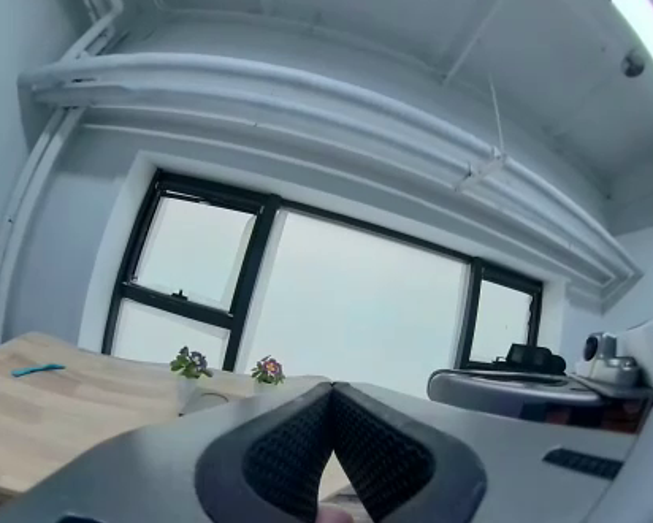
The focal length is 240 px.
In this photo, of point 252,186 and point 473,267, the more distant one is point 473,267.
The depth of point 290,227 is 1.64 m.
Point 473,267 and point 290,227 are 1.44 m apart.
